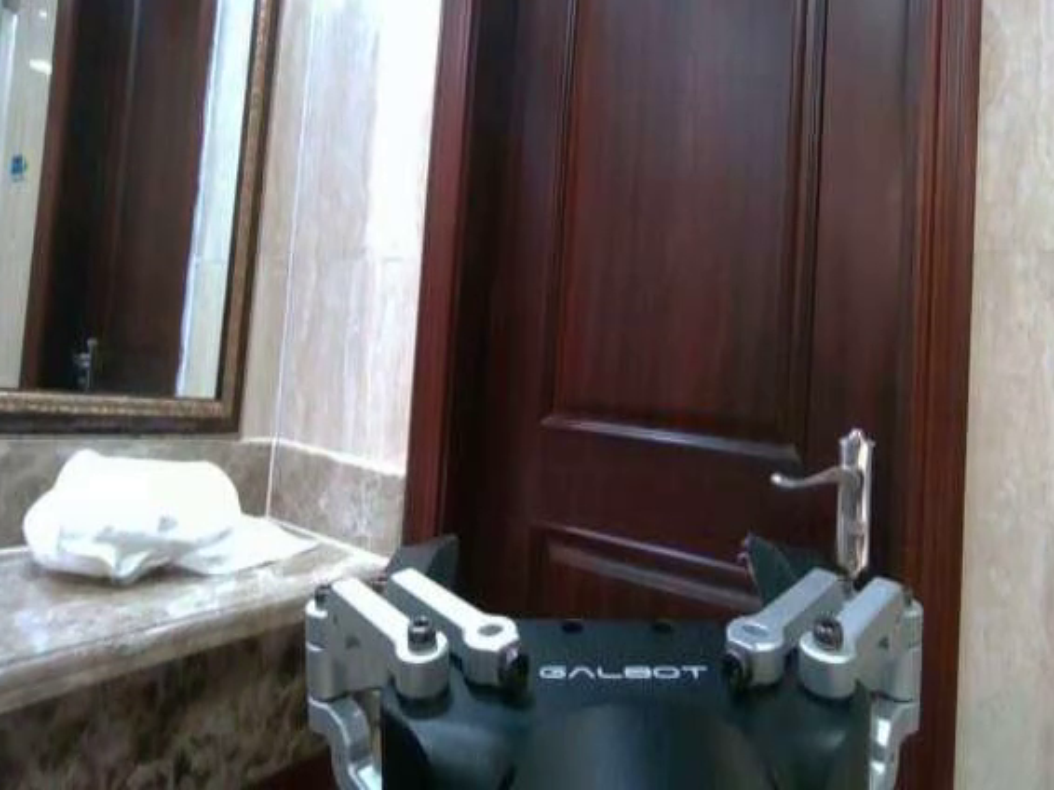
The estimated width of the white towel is 0.14 metres.
